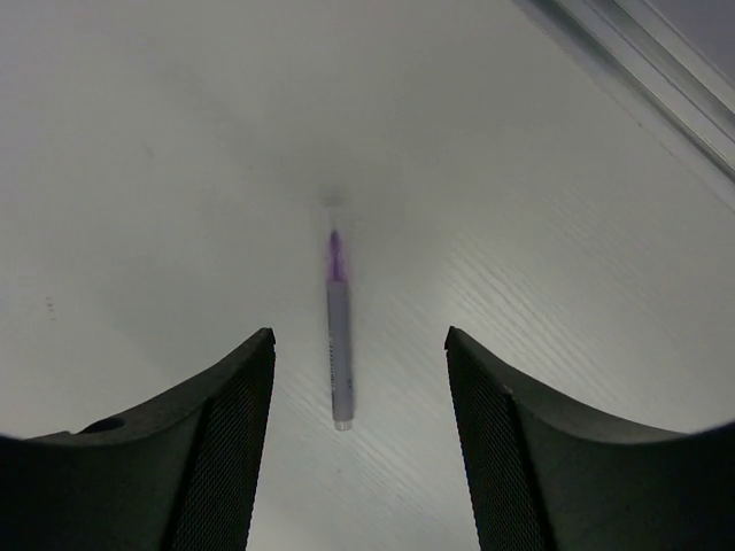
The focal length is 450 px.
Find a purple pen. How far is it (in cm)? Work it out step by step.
Location: (338, 289)
Edge pixels: (335, 230), (343, 429)
Span in the image = sqrt((343 - 335)^2 + (429 - 230)^2) = 199 px
Real span: about 10.9 cm
Depth = focal length * real span / span in the image = 450 * 10.9 / 199 = 24.6 cm
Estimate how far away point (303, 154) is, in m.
0.234
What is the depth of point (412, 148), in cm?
23.0
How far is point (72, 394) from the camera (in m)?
0.256
